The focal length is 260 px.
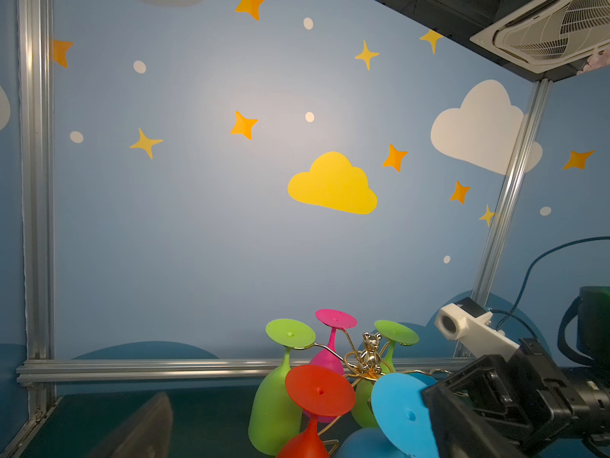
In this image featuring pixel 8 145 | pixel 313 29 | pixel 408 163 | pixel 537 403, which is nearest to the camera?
pixel 537 403

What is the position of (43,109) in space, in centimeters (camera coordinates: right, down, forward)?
(-48.3, -20.5, 48.4)

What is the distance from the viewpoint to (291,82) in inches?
23.92

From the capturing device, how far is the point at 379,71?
26.23 inches

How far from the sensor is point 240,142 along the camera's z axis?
593 millimetres

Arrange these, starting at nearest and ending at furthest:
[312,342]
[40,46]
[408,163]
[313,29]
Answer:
[312,342] < [40,46] < [313,29] < [408,163]

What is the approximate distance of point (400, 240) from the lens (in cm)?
76.2

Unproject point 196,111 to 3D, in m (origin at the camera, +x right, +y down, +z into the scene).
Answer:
(-0.231, -0.227, 0.561)

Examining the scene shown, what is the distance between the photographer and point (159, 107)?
0.54 meters

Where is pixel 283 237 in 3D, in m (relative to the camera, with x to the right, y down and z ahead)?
(-0.057, 0.025, 0.654)

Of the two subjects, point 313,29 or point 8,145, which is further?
point 313,29

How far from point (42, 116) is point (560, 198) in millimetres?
1211

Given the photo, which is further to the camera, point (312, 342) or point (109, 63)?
point (109, 63)

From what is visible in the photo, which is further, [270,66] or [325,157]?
[325,157]

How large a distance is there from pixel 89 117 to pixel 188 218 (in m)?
0.25

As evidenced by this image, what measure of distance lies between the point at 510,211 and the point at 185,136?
95.3 cm

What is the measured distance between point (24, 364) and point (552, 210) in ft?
4.38

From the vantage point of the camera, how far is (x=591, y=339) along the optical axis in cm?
22.6

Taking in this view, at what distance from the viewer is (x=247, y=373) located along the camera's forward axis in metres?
0.62

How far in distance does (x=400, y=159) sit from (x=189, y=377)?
74.7 cm

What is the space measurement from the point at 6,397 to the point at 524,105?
142.7cm

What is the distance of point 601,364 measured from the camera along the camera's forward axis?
8.61 inches

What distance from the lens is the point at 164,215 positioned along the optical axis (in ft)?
1.87
